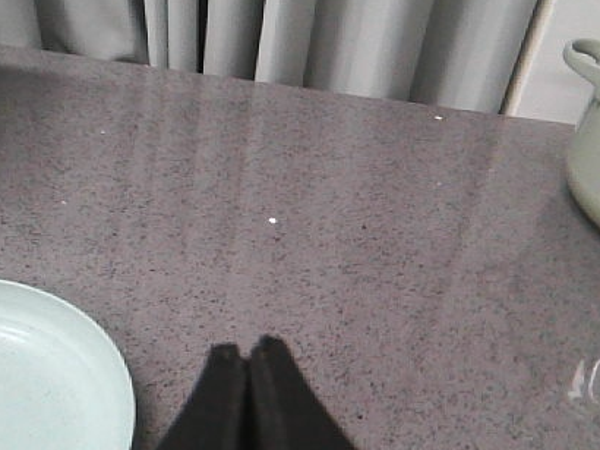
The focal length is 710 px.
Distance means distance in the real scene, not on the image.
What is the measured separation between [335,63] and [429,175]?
0.653ft

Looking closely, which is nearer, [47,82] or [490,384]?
[490,384]

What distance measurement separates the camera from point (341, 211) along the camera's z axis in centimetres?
56.1

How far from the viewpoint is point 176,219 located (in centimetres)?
51.8

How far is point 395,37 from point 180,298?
0.395 meters

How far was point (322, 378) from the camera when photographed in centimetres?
41.8

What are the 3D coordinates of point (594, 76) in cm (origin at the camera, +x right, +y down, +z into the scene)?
(22.3, -11.2, 55.7)

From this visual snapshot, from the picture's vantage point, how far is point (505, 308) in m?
0.498

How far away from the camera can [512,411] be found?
1.391 ft

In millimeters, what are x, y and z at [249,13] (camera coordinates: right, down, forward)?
(-51, -212, 714)

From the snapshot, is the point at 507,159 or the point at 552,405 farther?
the point at 507,159

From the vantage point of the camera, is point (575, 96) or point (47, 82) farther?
point (575, 96)

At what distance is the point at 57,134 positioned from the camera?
586mm

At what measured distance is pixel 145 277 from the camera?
0.461 meters

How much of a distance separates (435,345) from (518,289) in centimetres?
9.7

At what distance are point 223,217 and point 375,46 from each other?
0.297m

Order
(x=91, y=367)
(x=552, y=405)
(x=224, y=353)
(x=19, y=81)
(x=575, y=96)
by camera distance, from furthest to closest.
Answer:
(x=575, y=96) > (x=19, y=81) > (x=552, y=405) > (x=91, y=367) > (x=224, y=353)

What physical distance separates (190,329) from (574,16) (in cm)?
48.9

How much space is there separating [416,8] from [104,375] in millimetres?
494

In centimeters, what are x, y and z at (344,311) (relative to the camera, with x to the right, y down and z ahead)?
(2.9, 5.6, 46.8)

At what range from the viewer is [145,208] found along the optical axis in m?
0.522

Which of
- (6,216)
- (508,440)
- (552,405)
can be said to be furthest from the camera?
(6,216)

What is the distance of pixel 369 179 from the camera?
60.9cm
